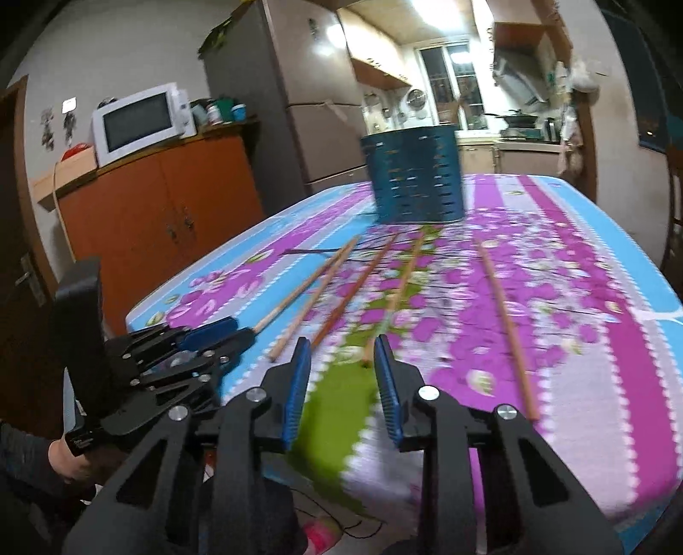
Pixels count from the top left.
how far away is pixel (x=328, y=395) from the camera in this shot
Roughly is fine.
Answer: 149 millimeters
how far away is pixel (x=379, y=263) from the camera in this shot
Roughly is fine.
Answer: 285 millimeters
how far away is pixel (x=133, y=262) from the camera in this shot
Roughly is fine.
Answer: 674 millimeters
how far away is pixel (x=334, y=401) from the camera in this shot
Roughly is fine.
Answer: 144 millimeters
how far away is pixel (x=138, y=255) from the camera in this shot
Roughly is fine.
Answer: 688 millimeters
